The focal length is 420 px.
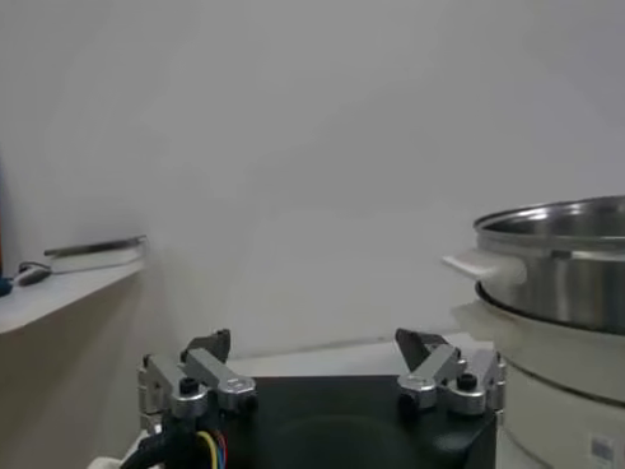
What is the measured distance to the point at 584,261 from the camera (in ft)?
1.018

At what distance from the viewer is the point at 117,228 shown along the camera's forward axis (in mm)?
722

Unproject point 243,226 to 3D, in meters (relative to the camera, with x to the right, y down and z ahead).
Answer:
(-0.121, -0.014, 0.723)

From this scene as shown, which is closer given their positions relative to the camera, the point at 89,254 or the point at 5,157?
the point at 89,254

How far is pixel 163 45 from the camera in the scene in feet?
2.240

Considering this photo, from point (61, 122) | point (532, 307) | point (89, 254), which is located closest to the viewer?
point (532, 307)

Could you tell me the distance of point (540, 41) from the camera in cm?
68.5

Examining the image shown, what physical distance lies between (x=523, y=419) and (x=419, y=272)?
14.44 inches

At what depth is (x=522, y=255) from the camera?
0.347m

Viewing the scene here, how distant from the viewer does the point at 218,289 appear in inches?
29.07

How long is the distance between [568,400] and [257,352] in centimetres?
52.1

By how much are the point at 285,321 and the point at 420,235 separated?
28.0 cm

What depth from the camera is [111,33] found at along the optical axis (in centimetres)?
67.9

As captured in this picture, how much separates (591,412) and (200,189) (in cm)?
60.1

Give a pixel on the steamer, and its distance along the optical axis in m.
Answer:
(595, 344), 0.313 m

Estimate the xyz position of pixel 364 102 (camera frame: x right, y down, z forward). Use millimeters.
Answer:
(85, -217, 697)

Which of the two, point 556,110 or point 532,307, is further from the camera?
point 556,110

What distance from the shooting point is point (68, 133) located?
700mm
